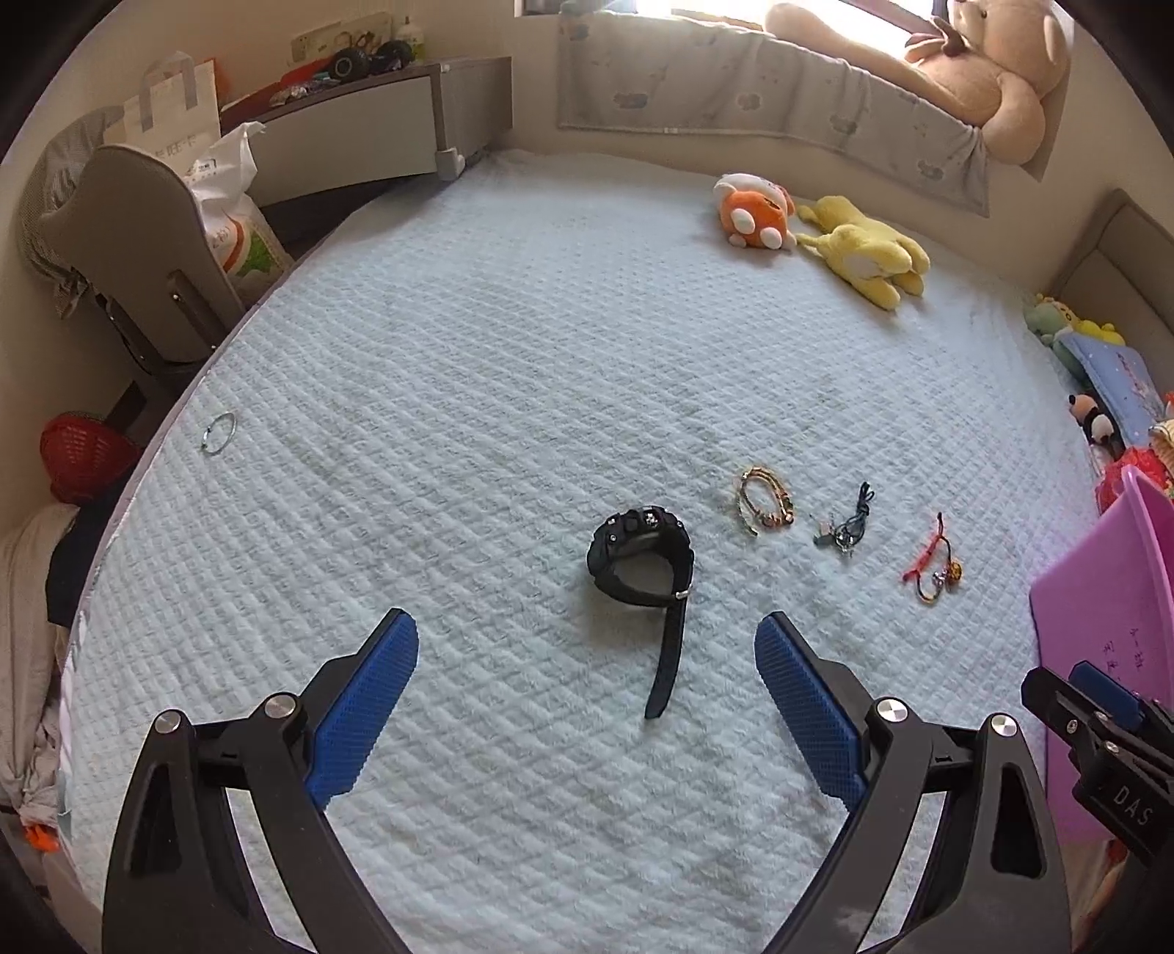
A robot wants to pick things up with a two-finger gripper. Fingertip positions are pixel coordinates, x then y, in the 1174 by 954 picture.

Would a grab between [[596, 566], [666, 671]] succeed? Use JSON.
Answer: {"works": false, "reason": "finger_hits_object"}

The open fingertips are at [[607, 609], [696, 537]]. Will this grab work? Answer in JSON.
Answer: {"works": true}

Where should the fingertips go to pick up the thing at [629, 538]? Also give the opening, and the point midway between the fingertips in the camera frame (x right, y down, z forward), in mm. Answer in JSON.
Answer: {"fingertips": [[616, 618], [652, 503]], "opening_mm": 89, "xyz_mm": [32, 44, 295]}

